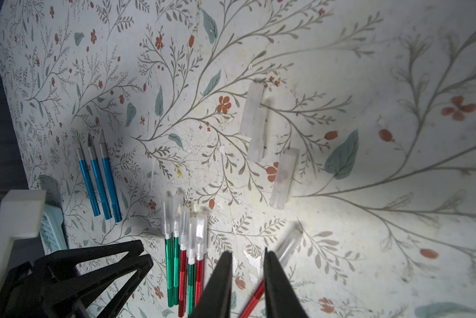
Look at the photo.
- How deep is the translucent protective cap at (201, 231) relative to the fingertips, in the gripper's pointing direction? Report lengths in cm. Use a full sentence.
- The along-axis distance from the fingertips to the translucent protective cap at (201, 231) works out to 7.3 cm.
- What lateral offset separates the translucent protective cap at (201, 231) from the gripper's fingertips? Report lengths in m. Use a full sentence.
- Laterally, the translucent protective cap at (201, 231) lies away from the gripper tips by 0.051 m left.
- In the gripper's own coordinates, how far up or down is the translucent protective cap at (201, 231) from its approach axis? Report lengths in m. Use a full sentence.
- For the arm to point straight at the translucent protective cap at (201, 231), its up/down shift in the gripper frame is 0.058 m down.
